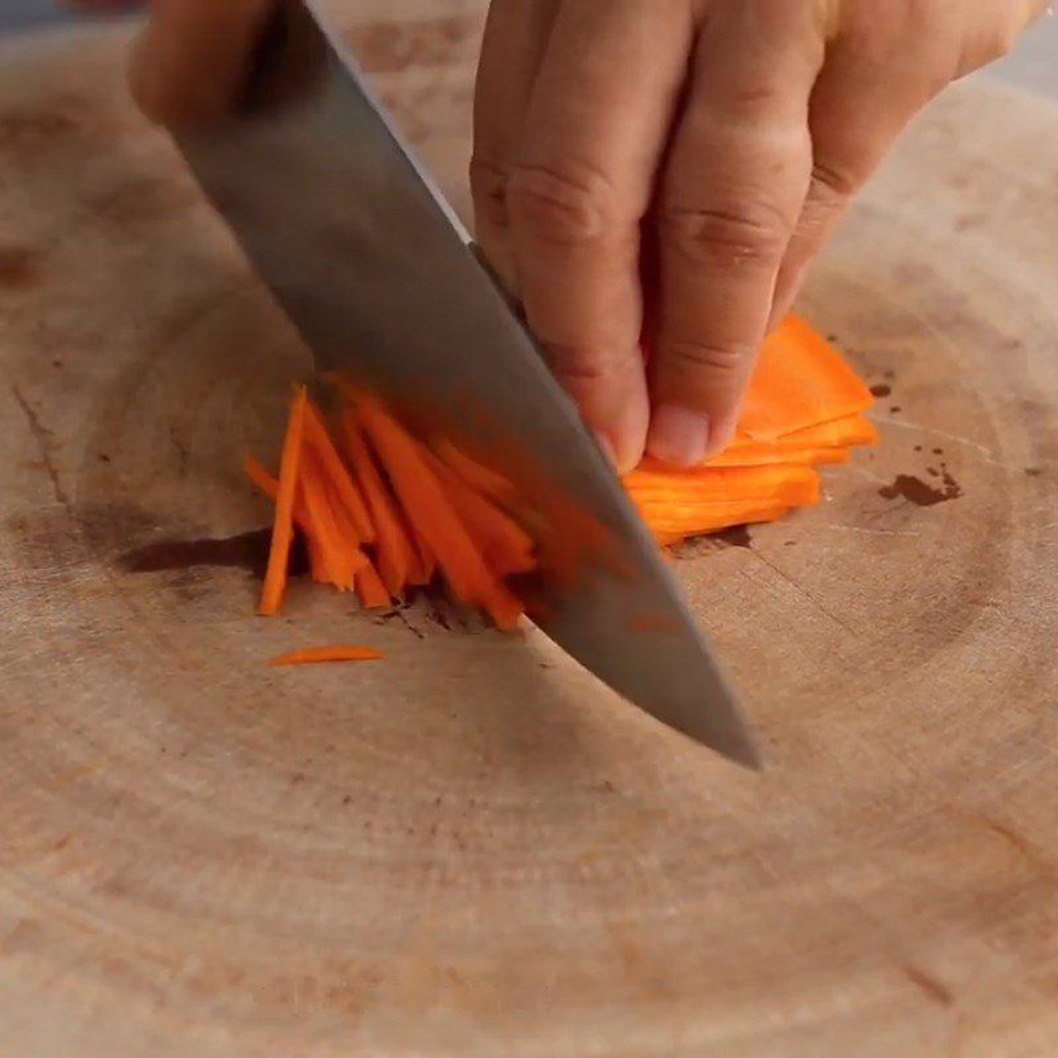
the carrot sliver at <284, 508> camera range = 31.9 centimetres
